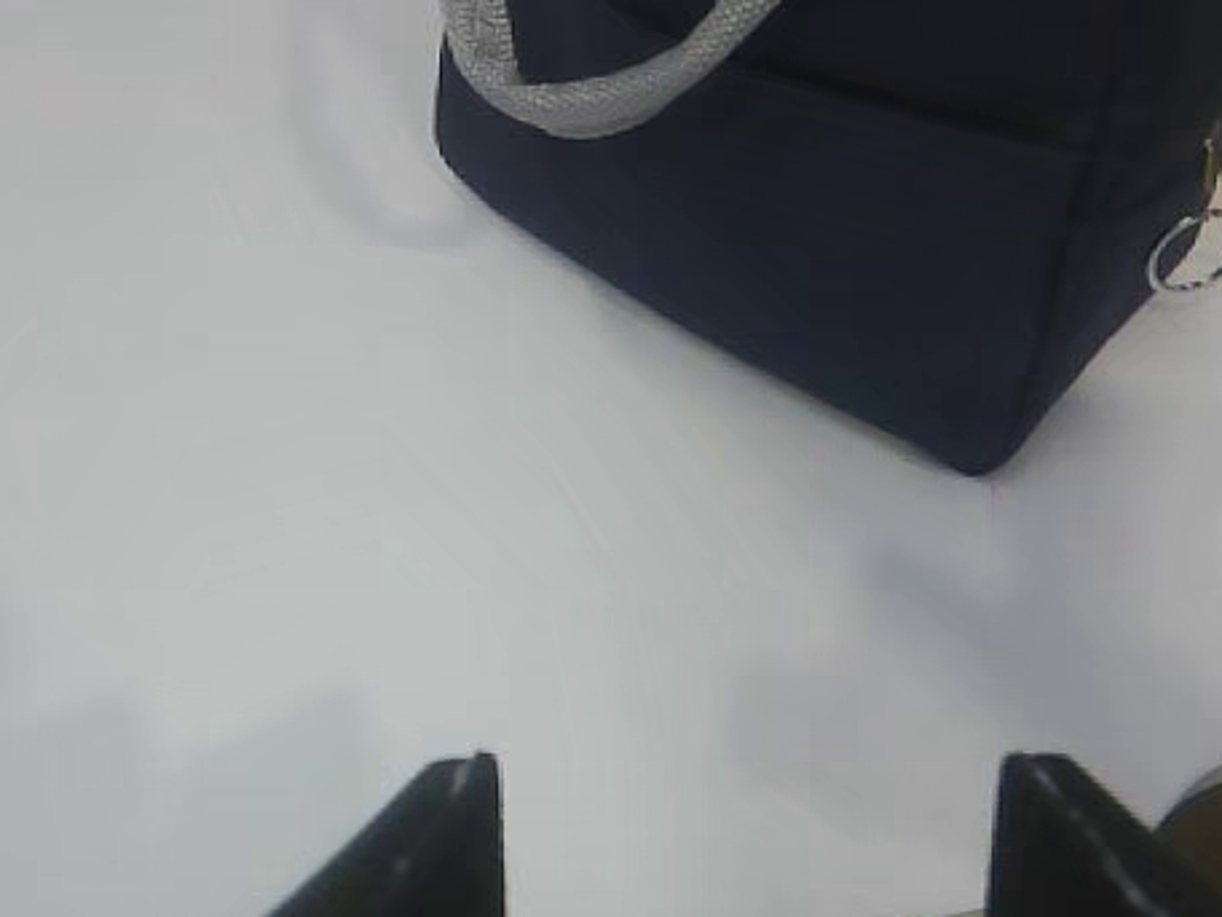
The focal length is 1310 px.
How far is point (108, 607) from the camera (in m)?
0.312
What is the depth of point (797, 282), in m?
0.338
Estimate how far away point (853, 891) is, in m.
0.284
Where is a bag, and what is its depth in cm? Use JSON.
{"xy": [885, 197], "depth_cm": 30.4}
